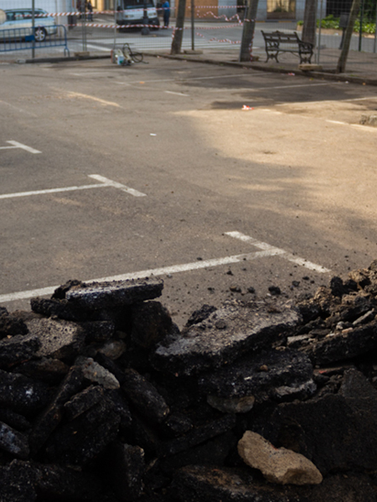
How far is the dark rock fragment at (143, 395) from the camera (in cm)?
343.4
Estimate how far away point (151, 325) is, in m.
3.818
